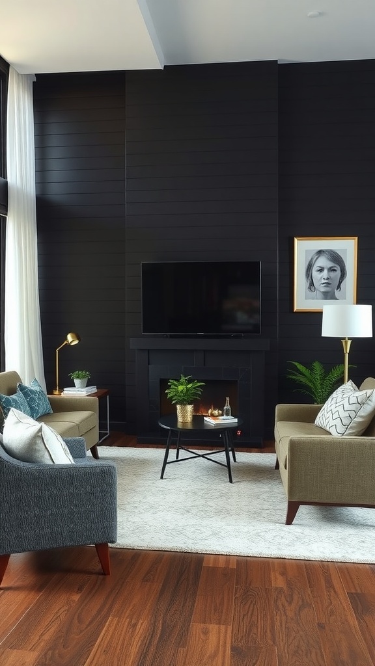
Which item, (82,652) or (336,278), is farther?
(336,278)

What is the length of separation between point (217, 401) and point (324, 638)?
3520 millimetres

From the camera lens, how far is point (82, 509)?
273 centimetres

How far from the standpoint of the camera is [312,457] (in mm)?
3311

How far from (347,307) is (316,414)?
91 cm

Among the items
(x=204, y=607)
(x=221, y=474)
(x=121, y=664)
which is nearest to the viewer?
(x=121, y=664)

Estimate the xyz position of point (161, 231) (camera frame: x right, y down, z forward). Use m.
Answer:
(-0.27, -1.06, 5.79)

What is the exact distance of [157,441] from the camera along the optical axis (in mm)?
5641

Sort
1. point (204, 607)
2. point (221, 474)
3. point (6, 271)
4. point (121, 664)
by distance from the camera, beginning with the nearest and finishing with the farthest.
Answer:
1. point (121, 664)
2. point (204, 607)
3. point (221, 474)
4. point (6, 271)

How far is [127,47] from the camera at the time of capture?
16.5 ft

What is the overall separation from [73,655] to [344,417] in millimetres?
2226

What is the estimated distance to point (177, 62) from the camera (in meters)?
5.69

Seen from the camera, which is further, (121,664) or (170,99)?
(170,99)

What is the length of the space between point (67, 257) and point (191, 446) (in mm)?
2497

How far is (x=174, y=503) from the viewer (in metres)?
3.80

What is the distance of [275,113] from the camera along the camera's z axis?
560cm

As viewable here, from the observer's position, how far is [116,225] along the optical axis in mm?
6133

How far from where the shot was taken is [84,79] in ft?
20.0

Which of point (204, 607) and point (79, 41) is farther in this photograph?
point (79, 41)

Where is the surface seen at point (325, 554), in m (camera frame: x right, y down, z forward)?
(0.74, 1.20, 3.01)

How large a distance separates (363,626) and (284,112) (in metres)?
5.01

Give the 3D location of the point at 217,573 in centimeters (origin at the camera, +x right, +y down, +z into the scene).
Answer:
(15, 122, 282)

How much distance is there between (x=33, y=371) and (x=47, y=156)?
94.1 inches
